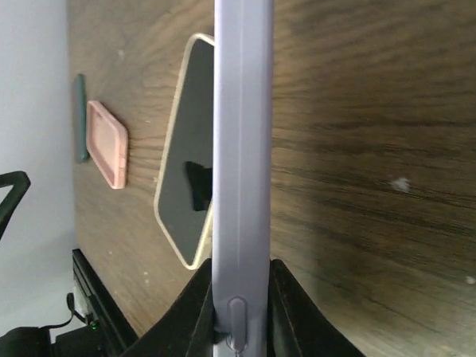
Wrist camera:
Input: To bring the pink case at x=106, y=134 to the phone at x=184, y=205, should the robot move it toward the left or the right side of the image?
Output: right
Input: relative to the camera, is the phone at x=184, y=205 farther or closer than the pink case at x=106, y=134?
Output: closer
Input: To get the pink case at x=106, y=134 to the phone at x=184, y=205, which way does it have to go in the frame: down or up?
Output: down
